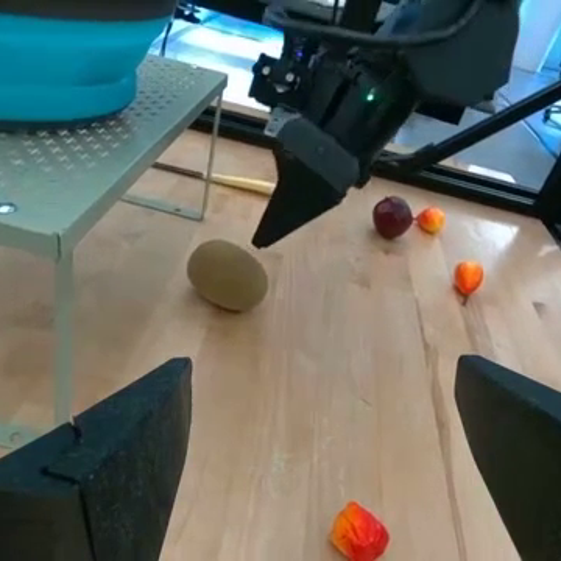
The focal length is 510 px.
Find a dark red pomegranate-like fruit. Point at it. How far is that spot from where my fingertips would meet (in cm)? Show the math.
Where the fingertips would meet: pixel (322, 373), depth ≈ 11.0 cm
Dark red pomegranate-like fruit: pixel (390, 215), depth ≈ 59.4 cm
Ahead = object depth - fingertip depth = 59.4 - 11.0 = 48.4 cm
Right of the fingertips ≈ 12.5 cm
Down from the fingertips ≈ -10.1 cm
Distance = √(ahead² + right² + down²) = √(48.4² + 12.5² + (-10.1)²) = 51.0 cm
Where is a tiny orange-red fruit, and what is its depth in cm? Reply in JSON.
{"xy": [432, 215], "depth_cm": 63.9}
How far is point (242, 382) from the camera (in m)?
0.373
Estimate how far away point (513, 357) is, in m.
0.470
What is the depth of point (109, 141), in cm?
29.4
